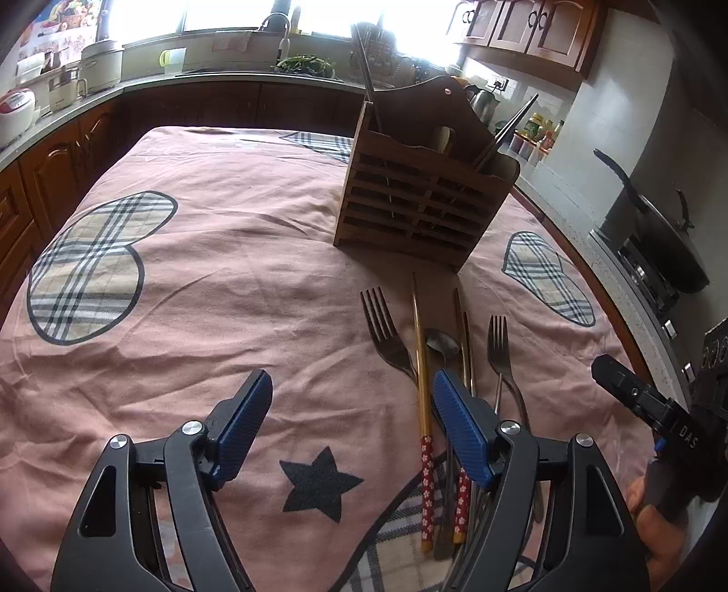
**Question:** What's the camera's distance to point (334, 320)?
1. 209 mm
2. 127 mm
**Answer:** 1.

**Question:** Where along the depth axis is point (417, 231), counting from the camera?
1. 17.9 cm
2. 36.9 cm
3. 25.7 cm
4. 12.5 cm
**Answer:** 3.

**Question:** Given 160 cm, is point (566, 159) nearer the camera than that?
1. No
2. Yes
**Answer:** 2.

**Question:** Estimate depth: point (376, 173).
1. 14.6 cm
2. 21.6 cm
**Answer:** 2.

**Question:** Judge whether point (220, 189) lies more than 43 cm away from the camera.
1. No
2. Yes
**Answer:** 1.

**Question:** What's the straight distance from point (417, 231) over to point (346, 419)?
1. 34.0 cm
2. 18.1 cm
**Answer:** 2.

